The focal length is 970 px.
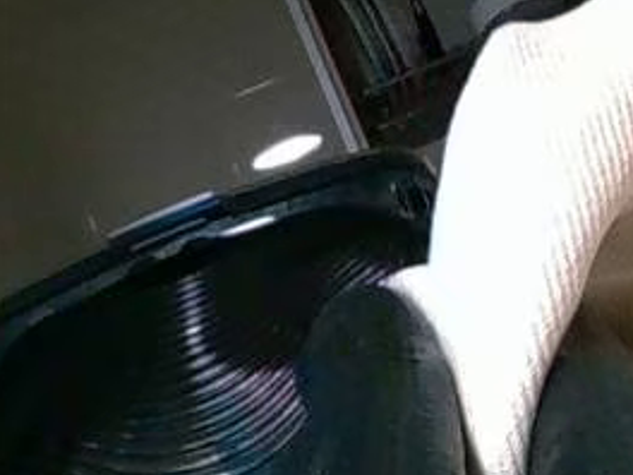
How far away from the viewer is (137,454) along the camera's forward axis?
0.873 meters

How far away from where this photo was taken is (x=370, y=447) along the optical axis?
64 millimetres

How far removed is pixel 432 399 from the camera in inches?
2.69

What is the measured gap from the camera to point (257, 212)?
2.877 feet

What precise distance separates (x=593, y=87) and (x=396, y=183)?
787 mm

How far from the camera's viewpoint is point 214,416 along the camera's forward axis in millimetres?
866

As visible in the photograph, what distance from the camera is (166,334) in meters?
0.881

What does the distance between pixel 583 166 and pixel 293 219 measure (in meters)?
0.793

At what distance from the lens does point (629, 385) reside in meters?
0.069

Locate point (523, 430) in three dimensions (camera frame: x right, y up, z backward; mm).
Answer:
(15, -14, -71)

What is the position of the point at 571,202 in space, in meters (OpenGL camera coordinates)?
(0.021, 0.003, -0.078)

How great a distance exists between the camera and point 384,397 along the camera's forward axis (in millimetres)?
68

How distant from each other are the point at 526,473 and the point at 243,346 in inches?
31.86

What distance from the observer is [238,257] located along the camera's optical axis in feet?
2.875

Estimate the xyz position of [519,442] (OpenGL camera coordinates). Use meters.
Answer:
(0.015, -0.015, -0.071)
